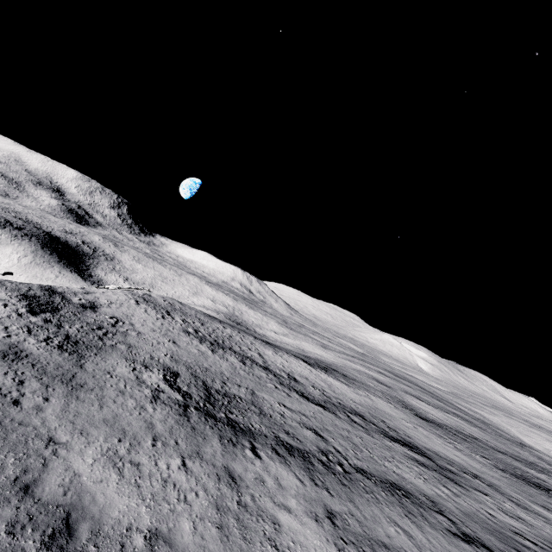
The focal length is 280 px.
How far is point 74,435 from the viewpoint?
10.1 metres

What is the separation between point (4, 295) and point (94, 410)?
16.3 meters

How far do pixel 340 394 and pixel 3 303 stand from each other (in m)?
35.0

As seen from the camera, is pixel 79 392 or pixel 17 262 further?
pixel 17 262

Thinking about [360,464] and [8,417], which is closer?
[8,417]

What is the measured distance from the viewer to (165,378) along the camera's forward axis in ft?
61.3

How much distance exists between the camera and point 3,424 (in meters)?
9.34

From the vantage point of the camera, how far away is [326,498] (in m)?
12.4

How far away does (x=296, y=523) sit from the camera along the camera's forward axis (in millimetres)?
10102

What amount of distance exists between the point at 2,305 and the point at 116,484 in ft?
59.3

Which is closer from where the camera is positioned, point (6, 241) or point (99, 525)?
point (99, 525)

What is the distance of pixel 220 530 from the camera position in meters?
8.62

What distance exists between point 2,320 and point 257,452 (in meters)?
17.6

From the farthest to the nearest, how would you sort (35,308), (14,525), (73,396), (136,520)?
(35,308) → (73,396) → (136,520) → (14,525)

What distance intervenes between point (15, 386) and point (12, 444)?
4004 mm

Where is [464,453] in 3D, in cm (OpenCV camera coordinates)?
(2213, 2081, 3241)

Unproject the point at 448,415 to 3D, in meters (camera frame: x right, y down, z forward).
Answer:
(37.83, 30.47, 60.38)

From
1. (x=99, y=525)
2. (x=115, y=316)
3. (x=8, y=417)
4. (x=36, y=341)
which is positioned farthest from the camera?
(x=115, y=316)

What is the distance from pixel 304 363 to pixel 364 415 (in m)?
16.4

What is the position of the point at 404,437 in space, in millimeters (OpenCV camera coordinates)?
(13461, 16882, 28812)

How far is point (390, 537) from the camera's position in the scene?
11.4m

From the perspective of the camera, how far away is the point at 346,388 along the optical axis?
41.5 m

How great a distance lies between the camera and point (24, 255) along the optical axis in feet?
259
